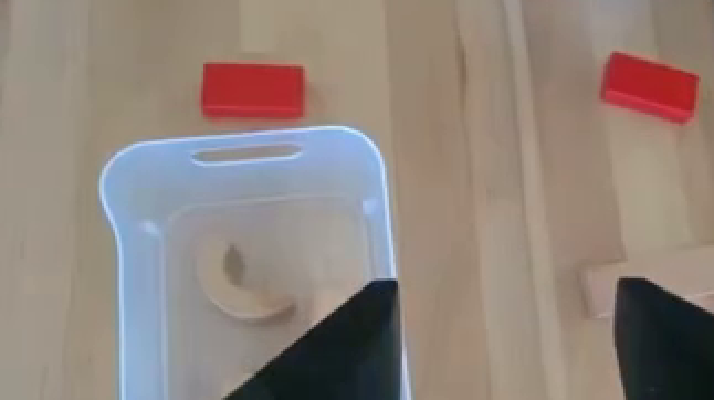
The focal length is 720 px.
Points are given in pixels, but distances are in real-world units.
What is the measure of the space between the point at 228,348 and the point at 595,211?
0.780 feet

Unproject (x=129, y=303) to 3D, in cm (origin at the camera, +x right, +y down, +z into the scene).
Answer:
(-11.7, 5.4, 39.2)

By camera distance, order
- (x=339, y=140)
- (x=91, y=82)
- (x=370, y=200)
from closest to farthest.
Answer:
(x=339, y=140), (x=370, y=200), (x=91, y=82)

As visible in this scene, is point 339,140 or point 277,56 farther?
point 277,56

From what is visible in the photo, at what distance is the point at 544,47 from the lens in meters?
0.48

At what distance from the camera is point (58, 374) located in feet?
1.37

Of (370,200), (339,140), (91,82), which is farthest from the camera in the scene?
(91,82)

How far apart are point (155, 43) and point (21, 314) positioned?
181 millimetres

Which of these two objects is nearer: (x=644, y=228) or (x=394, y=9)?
(x=644, y=228)

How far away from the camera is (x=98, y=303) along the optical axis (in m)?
0.43

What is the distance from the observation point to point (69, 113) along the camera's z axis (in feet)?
1.52

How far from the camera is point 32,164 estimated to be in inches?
17.82

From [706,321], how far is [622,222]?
38.0 centimetres

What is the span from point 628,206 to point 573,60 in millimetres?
107

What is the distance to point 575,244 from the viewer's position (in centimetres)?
43.8

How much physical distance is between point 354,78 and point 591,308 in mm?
208

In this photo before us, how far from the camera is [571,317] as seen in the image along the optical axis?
42.5 cm

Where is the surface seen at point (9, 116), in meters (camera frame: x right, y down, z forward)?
(-0.207, -0.051, 0.461)

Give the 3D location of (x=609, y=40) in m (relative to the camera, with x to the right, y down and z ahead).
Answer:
(0.174, -0.110, 0.478)

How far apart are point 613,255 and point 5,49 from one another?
15.76 inches

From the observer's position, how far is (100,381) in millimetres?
418

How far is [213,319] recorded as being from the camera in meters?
0.43
